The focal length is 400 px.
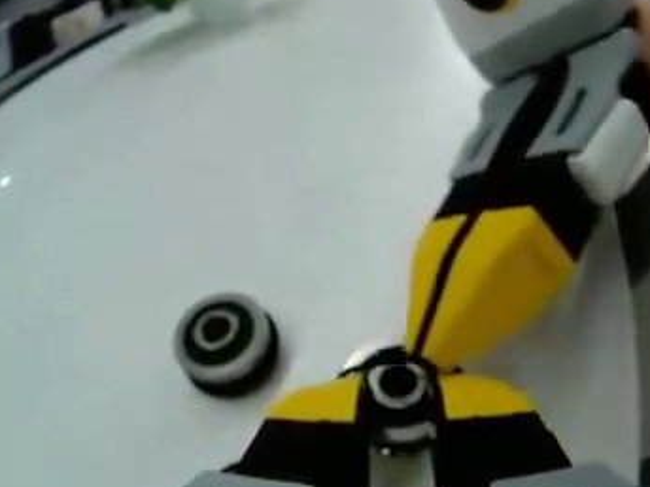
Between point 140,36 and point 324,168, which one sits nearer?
point 324,168

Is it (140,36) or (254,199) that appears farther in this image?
(140,36)

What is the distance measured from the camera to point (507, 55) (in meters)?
0.142

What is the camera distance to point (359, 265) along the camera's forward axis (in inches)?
7.61

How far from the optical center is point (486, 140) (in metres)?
0.144

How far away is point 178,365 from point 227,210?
0.348ft

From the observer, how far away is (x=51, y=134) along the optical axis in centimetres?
43.7

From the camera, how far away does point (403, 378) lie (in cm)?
12.8

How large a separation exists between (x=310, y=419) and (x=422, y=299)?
50 mm

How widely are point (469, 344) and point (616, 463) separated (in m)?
0.080

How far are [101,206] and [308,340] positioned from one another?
0.210 m

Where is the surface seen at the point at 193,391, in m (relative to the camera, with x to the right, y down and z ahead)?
(-0.058, 0.064, 0.158)

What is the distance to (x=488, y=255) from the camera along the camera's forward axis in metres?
0.100

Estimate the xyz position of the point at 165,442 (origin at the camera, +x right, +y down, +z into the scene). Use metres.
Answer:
(-0.068, 0.083, 0.143)

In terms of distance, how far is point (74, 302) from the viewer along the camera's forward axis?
8.19 inches

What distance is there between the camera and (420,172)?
0.237 metres

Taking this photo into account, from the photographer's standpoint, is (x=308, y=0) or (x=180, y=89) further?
(x=308, y=0)

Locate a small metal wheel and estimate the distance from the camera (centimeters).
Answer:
(395, 391), 12.7 centimeters
